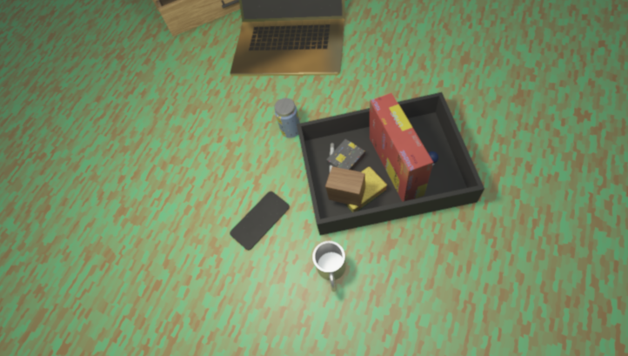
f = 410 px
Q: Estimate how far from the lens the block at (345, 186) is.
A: 0.972 m
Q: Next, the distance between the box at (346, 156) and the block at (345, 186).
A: 0.158 m
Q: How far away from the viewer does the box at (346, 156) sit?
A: 1.109 m
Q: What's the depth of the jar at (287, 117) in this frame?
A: 1.108 m
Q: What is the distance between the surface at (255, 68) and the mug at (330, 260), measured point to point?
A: 0.679 m
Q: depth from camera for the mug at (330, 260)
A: 1.004 m
